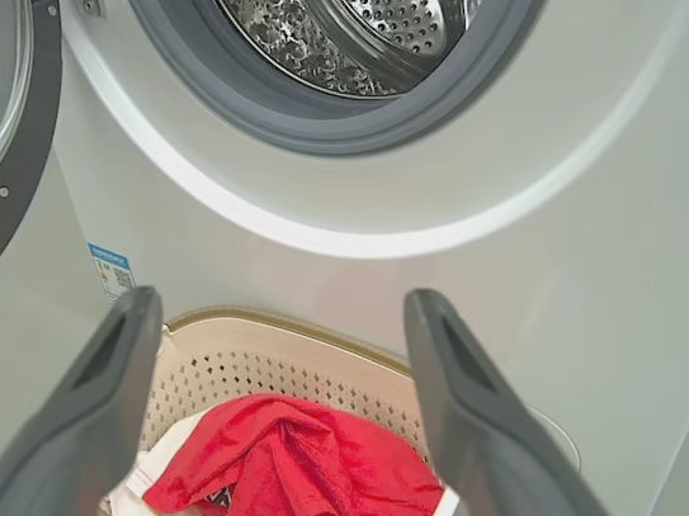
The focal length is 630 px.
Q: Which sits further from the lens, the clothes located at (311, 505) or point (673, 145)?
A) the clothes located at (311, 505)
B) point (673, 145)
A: A)
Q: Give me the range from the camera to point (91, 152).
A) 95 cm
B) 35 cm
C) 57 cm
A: C)
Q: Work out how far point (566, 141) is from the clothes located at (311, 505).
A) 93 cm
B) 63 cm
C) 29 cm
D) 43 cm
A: C)
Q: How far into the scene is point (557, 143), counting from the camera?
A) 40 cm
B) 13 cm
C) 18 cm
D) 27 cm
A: A)
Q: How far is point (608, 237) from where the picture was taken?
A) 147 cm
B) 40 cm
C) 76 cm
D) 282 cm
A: B)
